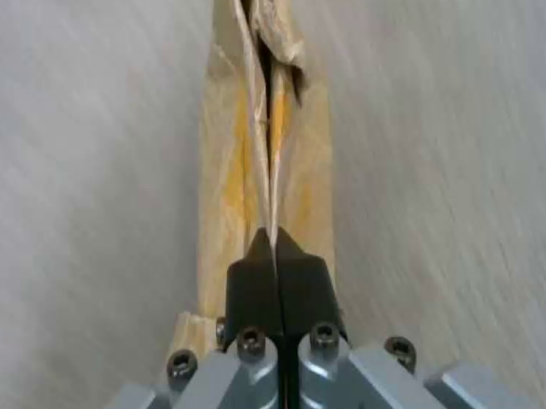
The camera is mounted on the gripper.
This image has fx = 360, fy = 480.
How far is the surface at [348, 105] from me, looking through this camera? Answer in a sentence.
Relative to the camera, the surface at [348, 105] sits at a depth of 25.6 cm.
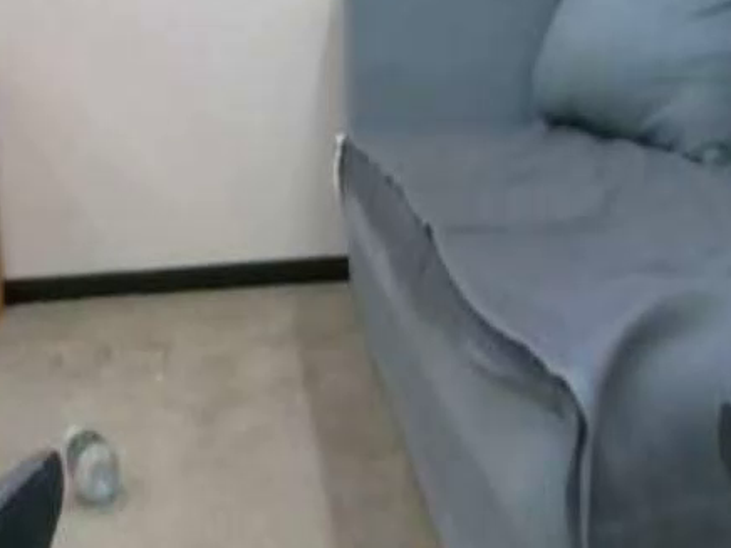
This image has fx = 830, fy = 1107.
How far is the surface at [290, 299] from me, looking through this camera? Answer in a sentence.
Relative to the camera, the surface at [290, 299] sits at a depth of 188.6 cm.
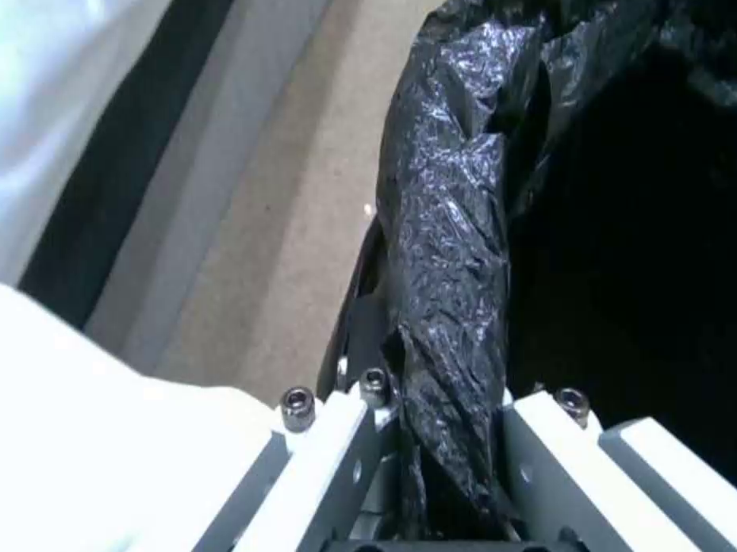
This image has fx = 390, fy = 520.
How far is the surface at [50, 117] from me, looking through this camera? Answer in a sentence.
Relative to the camera, the surface at [50, 117] sits at a depth of 21.4 cm.
